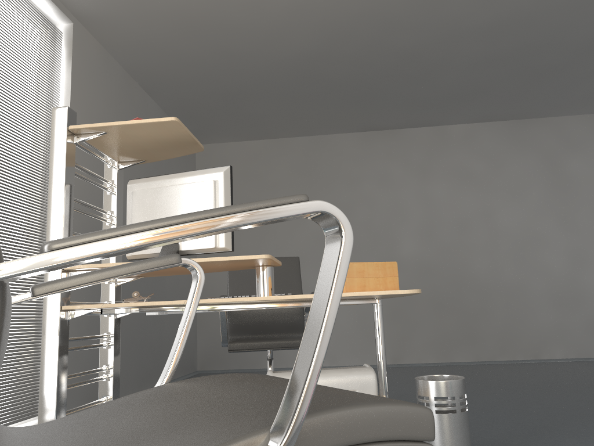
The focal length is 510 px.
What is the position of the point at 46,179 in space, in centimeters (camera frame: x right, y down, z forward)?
(-175, -30, 358)

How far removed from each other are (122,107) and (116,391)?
9.99ft

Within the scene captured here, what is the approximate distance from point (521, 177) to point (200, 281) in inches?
244

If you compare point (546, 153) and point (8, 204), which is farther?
point (546, 153)

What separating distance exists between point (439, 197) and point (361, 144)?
122 cm

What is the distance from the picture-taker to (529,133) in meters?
6.51

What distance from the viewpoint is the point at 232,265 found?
2.14 meters

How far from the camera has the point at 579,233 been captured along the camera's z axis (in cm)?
624

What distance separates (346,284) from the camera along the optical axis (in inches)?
77.2

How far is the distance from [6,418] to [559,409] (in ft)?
11.1

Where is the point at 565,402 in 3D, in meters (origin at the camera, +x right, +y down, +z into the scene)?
(1.83, 1.22, 3.50)

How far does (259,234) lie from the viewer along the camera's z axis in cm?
667

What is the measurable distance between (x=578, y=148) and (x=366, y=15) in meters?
3.81

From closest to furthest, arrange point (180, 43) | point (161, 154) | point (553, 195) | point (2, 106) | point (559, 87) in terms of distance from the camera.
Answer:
point (161, 154)
point (2, 106)
point (180, 43)
point (559, 87)
point (553, 195)

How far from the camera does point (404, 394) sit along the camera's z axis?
4.14 m

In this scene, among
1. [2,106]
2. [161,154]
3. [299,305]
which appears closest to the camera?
[299,305]

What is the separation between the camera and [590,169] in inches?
250

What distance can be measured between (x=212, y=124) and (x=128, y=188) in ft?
13.4

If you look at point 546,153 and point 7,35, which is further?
point 546,153

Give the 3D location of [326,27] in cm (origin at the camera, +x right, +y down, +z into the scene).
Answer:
(24, -162, 426)

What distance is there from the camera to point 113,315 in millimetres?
2476

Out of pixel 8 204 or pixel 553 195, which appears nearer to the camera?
pixel 8 204

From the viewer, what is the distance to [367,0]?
3922mm
